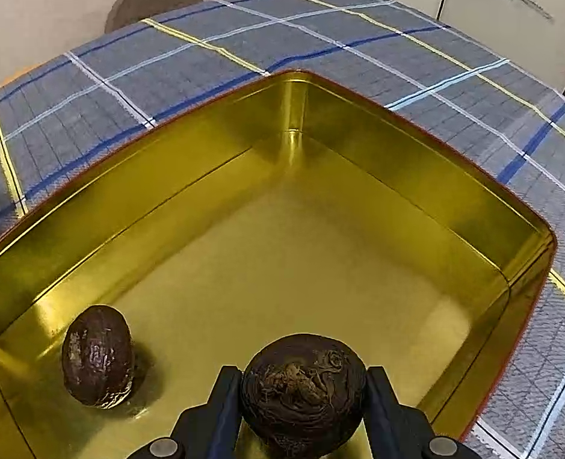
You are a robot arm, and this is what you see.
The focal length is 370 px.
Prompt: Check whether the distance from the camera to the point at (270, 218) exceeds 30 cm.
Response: no

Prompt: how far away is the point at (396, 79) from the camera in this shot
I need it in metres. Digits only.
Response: 0.314

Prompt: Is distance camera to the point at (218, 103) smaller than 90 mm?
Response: no

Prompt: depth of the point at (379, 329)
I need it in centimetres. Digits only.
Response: 16.1

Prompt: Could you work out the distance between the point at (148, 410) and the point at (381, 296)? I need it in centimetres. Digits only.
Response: 11.9

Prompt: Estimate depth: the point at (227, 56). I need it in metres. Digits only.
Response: 0.327

